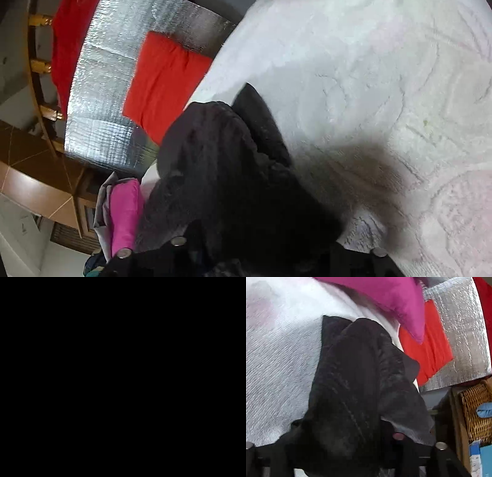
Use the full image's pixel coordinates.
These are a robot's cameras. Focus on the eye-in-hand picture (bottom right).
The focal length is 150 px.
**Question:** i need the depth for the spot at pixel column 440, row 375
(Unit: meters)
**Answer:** about 0.965 m

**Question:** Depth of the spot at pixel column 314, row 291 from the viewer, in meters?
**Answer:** about 0.174 m

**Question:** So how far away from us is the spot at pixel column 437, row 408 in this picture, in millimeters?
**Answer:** about 1125 mm

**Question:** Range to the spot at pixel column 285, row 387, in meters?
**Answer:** about 0.107 m

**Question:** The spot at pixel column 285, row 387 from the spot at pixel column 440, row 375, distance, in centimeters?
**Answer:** about 104.1 cm

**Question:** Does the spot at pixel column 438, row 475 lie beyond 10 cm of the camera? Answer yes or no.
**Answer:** no

